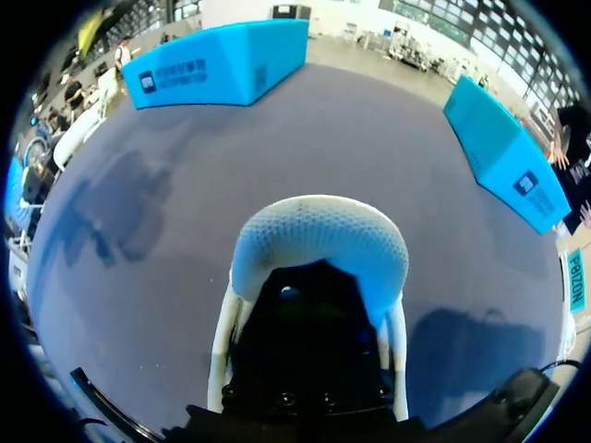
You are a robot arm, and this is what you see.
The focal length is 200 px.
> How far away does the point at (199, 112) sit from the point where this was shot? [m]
0.246 meters
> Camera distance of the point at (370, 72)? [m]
0.425 meters
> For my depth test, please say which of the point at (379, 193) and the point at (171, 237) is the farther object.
the point at (379, 193)
